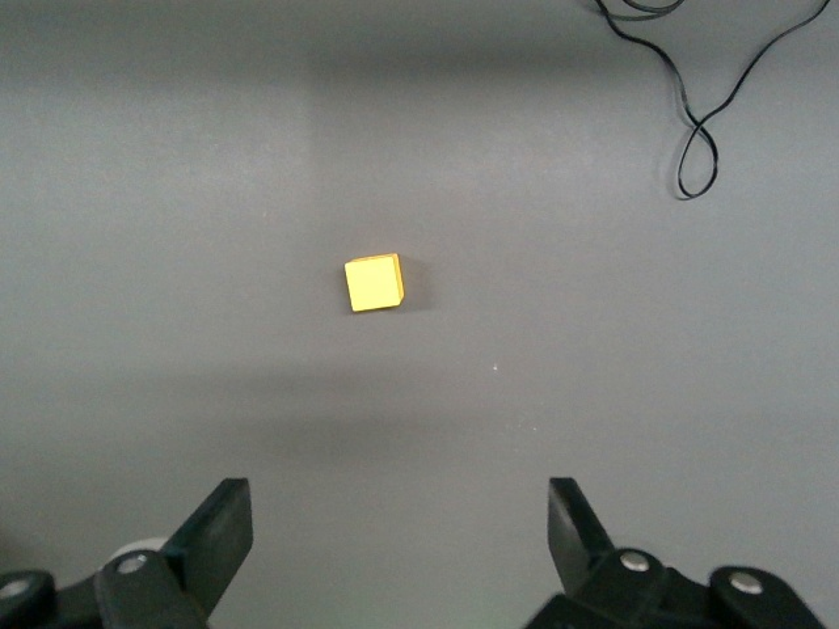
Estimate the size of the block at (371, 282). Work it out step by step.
Real size ≈ 5.5 cm
Edge pixels: (349, 286), (402, 278)
Apparent size = sqrt((402 - 349)^2 + (286 - 278)^2) = 54 px
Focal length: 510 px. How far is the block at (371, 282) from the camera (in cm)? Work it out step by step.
Depth = focal length * real size / apparent size = 510 * 5.5 / 54 = 51.9 cm
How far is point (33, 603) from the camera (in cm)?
9.4
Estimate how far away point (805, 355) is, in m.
0.559
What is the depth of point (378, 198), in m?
0.550
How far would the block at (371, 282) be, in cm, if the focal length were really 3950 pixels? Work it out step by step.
Depth = focal length * real size / apparent size = 3950 * 5.5 / 54 = 402.3 cm
